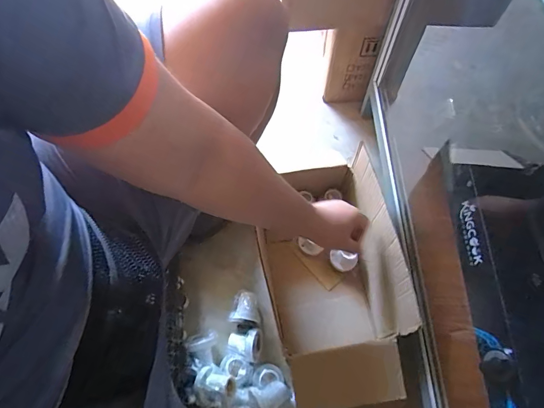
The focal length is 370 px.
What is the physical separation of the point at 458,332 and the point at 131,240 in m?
0.503

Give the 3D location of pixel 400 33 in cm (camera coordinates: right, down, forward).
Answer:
(24.7, -32.8, 70.8)

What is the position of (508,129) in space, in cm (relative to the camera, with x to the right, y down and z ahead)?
(55.4, -17.5, 86.4)

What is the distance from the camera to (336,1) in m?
0.698

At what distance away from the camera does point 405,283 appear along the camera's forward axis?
0.553m

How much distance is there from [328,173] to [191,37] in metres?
0.406

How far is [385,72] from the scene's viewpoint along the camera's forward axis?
30.88 inches

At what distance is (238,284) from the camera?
0.746 meters

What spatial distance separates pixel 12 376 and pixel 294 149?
75.7 centimetres

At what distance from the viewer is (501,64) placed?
0.873 m

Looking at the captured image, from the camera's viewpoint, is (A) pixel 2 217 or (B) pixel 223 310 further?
(B) pixel 223 310

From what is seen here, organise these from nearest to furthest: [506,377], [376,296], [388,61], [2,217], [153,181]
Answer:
[2,217]
[153,181]
[506,377]
[376,296]
[388,61]

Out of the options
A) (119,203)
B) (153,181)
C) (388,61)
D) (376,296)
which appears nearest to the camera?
(153,181)

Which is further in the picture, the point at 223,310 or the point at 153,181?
the point at 223,310

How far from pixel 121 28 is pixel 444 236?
592 mm

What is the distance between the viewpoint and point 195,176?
36.6cm

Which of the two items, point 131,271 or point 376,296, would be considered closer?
point 131,271

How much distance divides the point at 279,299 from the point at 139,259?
41.7cm

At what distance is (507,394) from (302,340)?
1.086 ft

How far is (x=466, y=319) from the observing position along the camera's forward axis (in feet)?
1.892

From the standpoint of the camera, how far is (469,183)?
0.640 m

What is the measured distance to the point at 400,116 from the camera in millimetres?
985

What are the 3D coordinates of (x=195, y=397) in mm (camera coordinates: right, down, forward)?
(-127, 321, 612)
